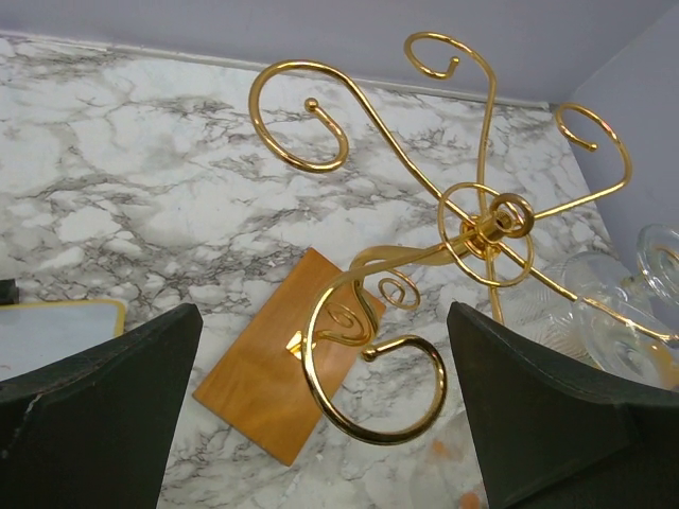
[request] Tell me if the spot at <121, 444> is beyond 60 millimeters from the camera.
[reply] Yes.
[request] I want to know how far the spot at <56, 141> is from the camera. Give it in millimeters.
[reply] Around 462 millimeters.
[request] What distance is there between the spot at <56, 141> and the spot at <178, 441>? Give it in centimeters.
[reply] Around 36 centimeters.
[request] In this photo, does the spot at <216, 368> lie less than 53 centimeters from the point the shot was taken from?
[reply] Yes.
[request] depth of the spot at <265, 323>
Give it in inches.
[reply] Around 18 inches.
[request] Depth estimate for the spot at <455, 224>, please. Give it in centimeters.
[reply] Around 64 centimeters.
